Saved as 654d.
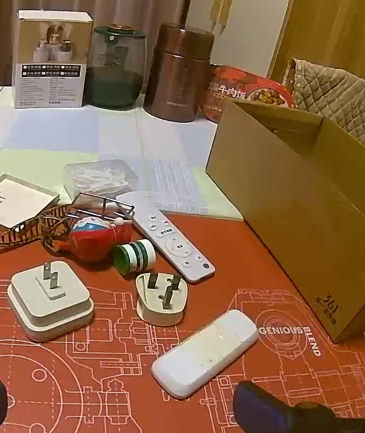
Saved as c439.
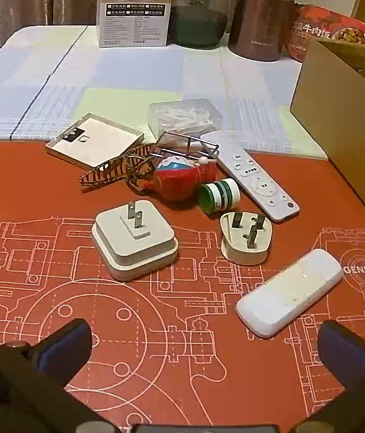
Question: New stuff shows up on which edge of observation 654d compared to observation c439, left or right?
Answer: Right

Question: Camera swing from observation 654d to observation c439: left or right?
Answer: Left

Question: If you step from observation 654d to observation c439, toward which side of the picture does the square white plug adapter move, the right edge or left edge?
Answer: Right edge

